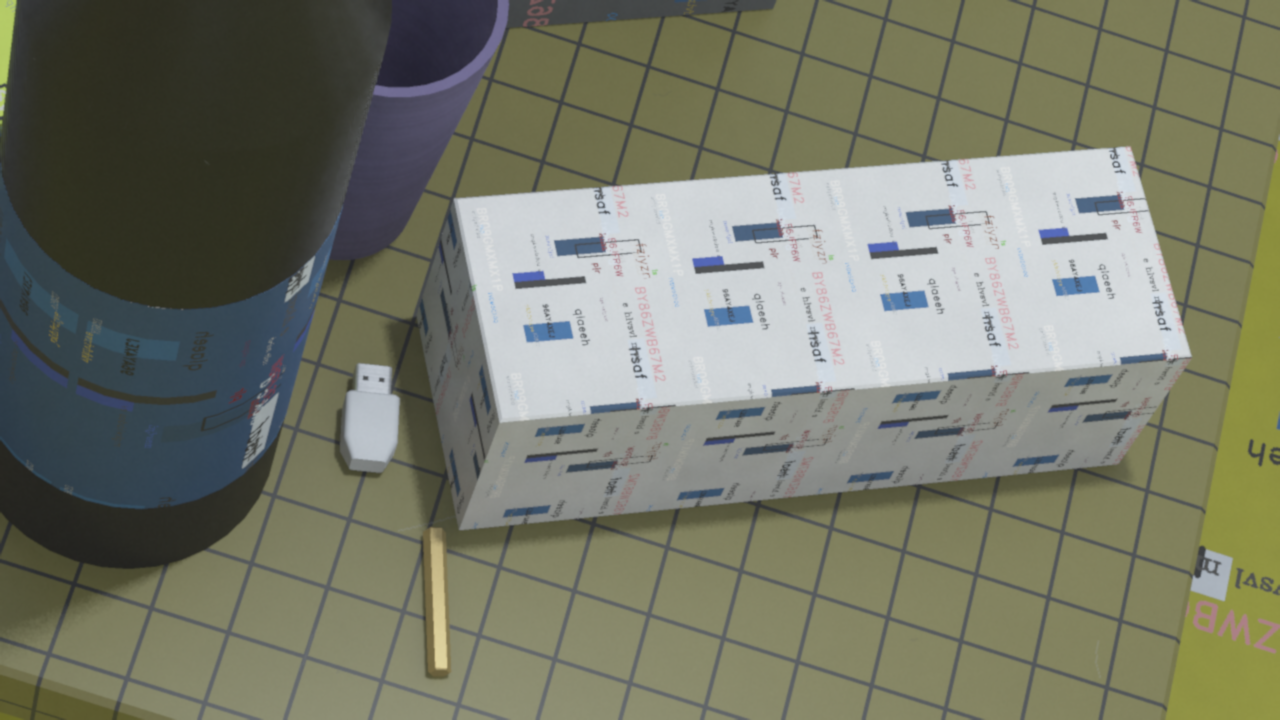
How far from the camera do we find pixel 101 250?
0.960 metres

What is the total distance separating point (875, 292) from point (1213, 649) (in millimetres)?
892

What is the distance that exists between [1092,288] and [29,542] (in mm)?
311

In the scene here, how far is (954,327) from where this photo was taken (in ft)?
3.679

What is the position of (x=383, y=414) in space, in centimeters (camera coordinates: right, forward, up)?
(-7.4, 113.9, -1.6)

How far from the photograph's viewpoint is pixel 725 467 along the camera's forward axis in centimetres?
113.7

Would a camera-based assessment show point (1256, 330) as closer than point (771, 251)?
No

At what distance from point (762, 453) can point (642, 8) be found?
0.557ft

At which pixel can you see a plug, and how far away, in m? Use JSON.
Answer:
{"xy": [369, 419], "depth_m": 1.137}

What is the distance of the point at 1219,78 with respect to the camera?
4.164 feet

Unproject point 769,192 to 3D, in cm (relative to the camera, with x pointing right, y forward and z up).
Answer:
(3.7, 113.0, 4.8)

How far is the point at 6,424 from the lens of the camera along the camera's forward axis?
107.0 centimetres

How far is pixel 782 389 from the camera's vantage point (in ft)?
3.611

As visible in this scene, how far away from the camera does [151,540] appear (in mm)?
1099

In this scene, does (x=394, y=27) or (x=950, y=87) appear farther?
(x=950, y=87)

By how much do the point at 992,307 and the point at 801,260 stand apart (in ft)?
0.186

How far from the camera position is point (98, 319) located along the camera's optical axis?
989mm

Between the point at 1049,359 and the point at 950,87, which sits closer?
the point at 1049,359
